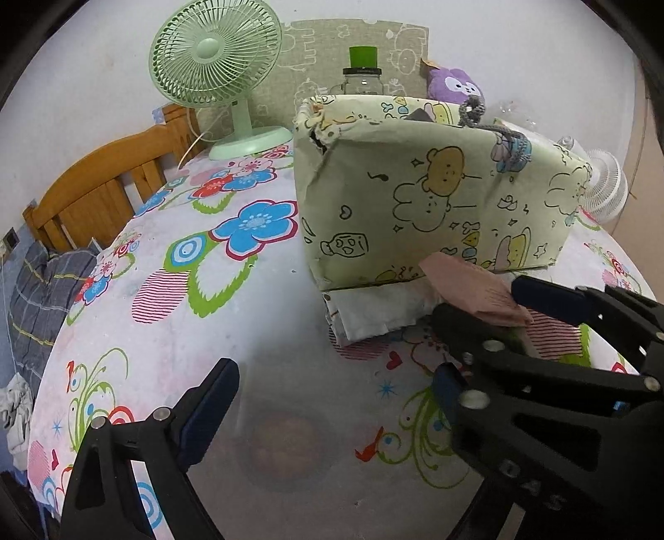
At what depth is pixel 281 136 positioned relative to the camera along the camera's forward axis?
1.359 ft

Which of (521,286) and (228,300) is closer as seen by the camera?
(521,286)

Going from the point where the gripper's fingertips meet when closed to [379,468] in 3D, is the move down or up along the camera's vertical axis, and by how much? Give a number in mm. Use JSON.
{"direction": "down", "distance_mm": 41}

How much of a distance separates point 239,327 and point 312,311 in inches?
1.76

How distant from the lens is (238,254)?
0.189 m

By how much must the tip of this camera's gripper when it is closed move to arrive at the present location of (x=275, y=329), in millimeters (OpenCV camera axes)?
(-33, -13, 10)

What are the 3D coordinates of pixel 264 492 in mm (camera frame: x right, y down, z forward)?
(-30, 87, 81)

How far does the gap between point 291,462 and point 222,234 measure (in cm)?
18.9

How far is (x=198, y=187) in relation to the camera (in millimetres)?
304

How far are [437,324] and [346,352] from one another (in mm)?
49

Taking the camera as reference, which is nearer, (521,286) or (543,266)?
(521,286)

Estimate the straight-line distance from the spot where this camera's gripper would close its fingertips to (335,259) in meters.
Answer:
0.051

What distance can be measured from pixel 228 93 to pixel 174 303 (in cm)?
34.6

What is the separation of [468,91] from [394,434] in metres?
0.614

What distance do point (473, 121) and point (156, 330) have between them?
216mm

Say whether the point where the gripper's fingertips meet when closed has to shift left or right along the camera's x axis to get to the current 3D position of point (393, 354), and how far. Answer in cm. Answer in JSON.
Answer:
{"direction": "right", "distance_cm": 3.0}

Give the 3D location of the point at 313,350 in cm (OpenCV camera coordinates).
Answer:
(-1.1, 3.1, 13.0)

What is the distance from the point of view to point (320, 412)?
0.107m

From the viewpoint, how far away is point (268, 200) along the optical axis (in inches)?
9.81

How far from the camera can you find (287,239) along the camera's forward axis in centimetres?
19.6

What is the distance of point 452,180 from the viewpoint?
99 mm

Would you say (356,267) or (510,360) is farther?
(356,267)

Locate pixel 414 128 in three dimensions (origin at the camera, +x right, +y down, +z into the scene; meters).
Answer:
(0.031, -0.063, 0.082)

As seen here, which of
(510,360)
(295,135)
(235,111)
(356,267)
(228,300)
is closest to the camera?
(510,360)

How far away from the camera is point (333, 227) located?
0.375ft

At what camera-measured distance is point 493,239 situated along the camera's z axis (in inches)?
5.10

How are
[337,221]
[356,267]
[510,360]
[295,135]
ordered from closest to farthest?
[510,360]
[295,135]
[337,221]
[356,267]
